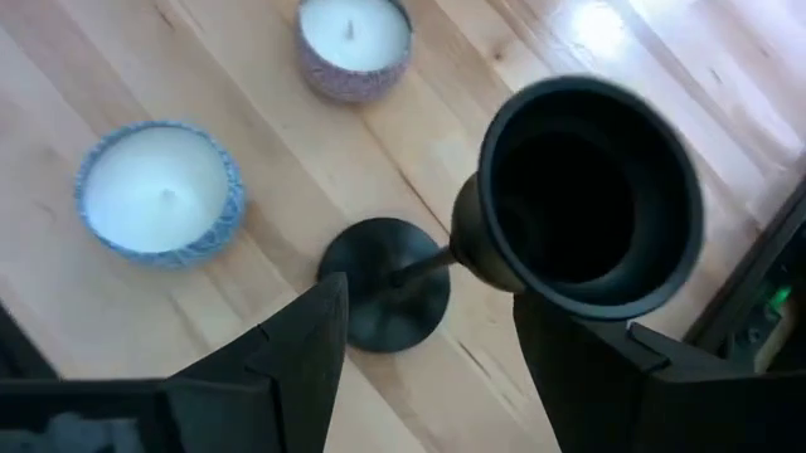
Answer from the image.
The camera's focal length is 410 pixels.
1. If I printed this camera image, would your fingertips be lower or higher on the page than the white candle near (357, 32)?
Lower
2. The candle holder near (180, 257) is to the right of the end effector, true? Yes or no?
No
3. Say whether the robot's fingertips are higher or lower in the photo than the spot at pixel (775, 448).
Higher
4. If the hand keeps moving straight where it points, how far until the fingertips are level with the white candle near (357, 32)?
5.3 in
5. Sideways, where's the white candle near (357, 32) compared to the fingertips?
1.3 in left
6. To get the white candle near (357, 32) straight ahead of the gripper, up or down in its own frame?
Up
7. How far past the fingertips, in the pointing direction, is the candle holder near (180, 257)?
2.3 in
